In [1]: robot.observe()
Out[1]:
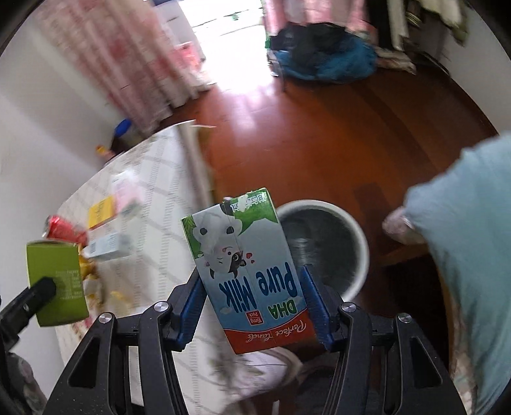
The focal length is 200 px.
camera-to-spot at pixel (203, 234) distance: 4.0 inches
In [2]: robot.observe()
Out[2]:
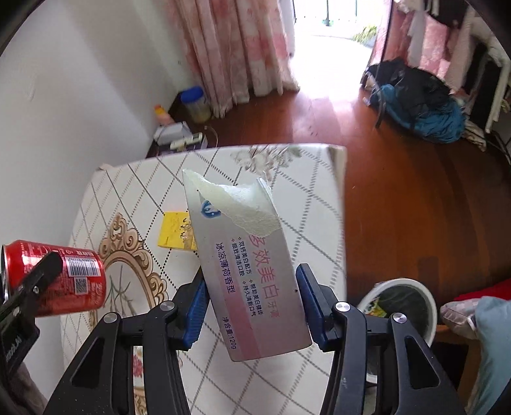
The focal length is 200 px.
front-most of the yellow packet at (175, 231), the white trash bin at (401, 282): the yellow packet
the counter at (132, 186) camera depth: 13.3 inches
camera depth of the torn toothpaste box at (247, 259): 3.9 inches
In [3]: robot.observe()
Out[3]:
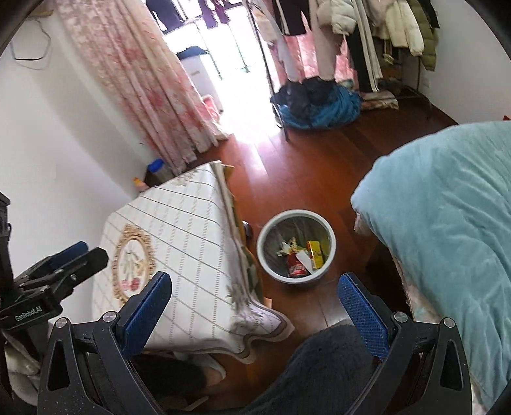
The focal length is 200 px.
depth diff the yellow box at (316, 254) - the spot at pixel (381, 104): -22.7 inches
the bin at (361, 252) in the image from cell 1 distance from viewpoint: 13.7 inches
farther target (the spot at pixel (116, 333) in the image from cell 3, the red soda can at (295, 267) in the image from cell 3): the red soda can at (295, 267) in the image from cell 3
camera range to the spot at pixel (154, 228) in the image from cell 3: 22.8 inches
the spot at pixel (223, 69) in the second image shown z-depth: 30.6 inches
